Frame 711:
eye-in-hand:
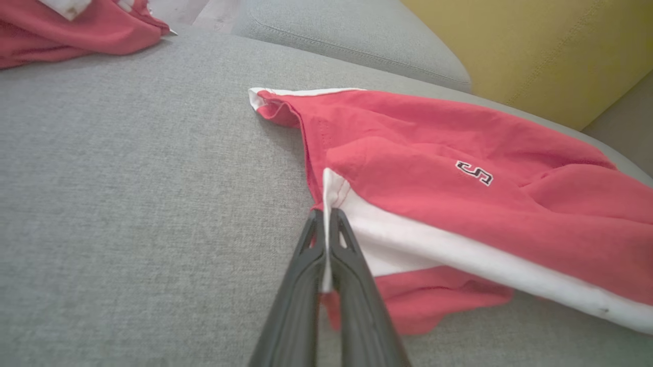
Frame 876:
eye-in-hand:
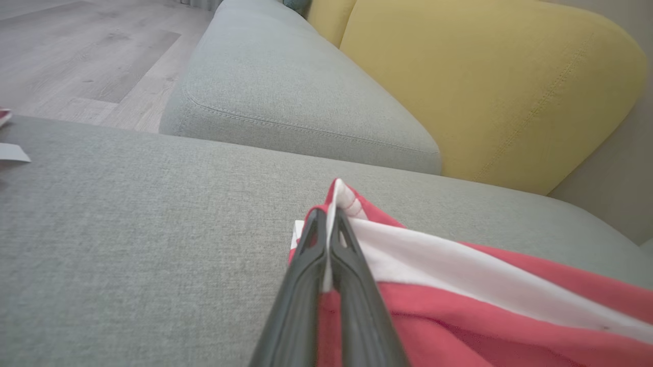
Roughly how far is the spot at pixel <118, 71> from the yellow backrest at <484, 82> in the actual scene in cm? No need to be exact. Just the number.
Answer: 136
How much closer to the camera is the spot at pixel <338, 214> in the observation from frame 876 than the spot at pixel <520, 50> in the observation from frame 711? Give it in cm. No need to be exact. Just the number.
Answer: 43
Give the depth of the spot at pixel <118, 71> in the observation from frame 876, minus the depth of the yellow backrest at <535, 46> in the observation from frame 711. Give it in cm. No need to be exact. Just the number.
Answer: 52
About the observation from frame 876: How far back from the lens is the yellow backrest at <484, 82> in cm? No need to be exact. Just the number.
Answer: 53
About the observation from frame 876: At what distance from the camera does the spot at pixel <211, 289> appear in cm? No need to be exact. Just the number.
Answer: 12
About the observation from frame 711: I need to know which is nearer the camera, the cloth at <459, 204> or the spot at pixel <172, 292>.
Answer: spot at pixel <172, 292>
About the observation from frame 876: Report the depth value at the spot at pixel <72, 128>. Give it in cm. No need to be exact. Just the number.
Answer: 19
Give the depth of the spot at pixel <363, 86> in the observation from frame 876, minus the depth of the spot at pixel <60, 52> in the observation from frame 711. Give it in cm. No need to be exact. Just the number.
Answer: 47
